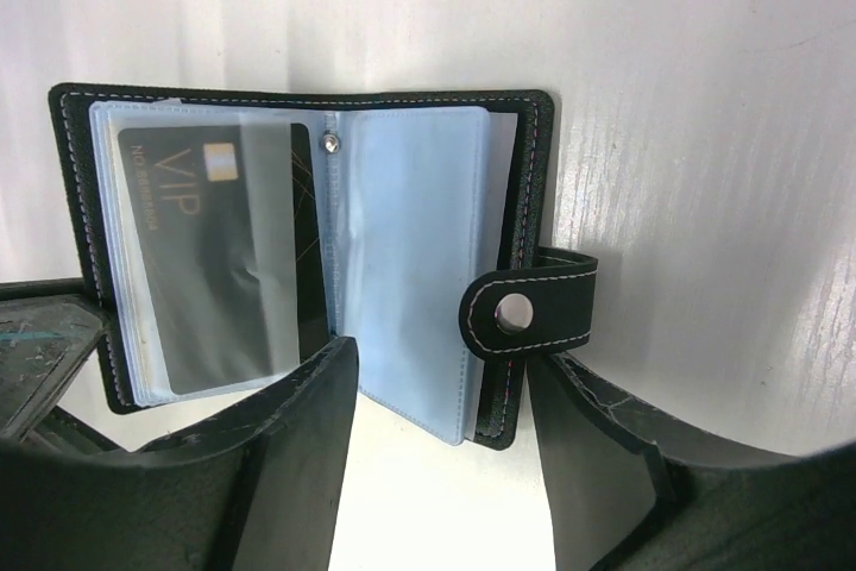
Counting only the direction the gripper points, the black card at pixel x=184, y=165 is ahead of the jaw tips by 3.9 centimetres.
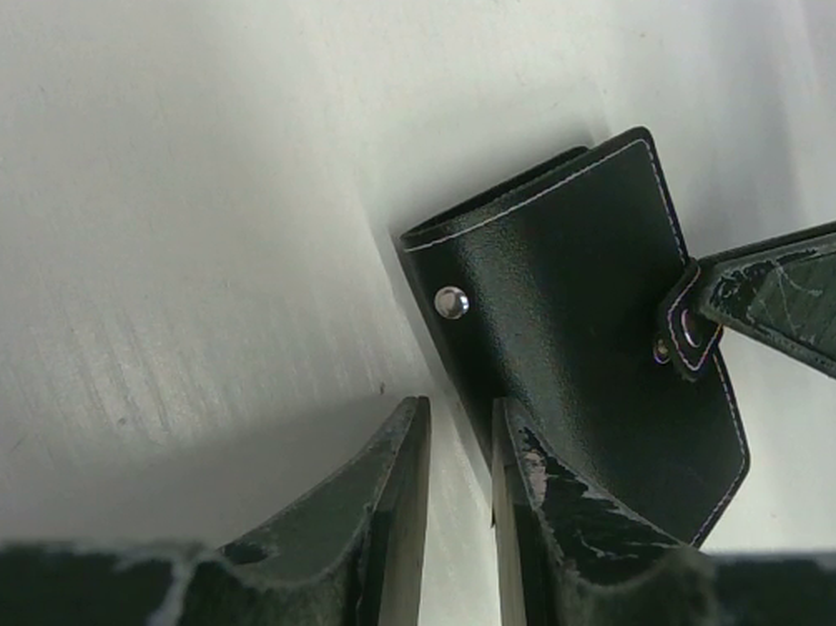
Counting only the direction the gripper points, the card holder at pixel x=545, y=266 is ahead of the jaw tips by 3.2 centimetres.
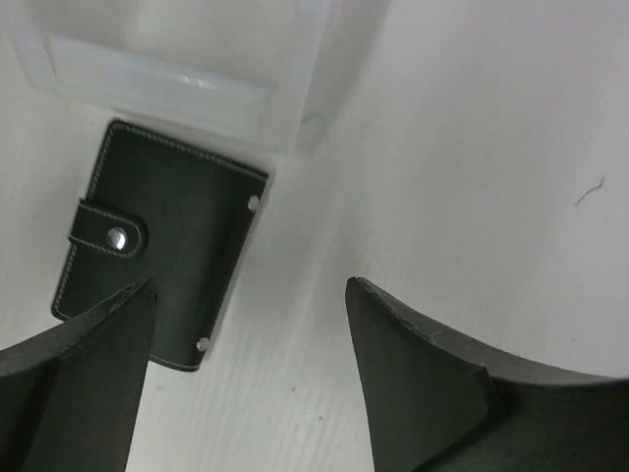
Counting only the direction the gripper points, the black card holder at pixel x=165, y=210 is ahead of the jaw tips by 5.4 centimetres.
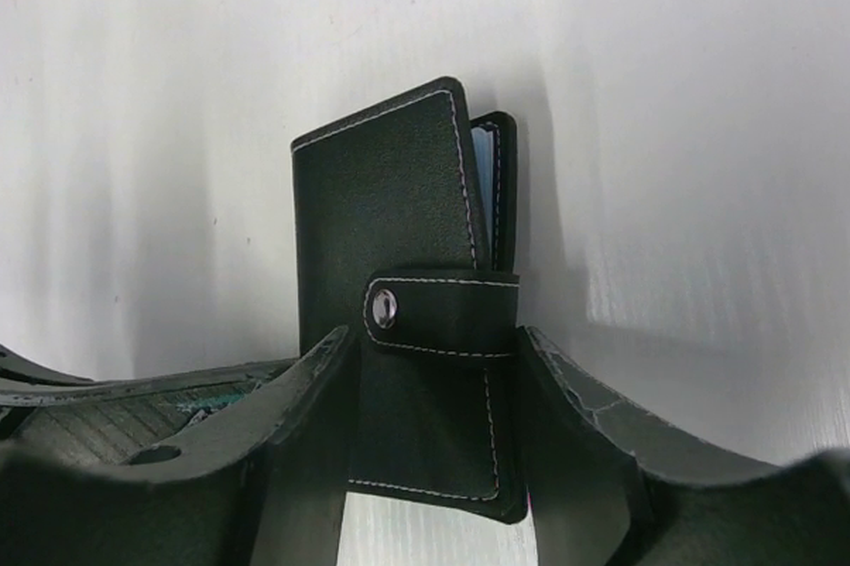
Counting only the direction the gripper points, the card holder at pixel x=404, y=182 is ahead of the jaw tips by 3.7 centimetres.
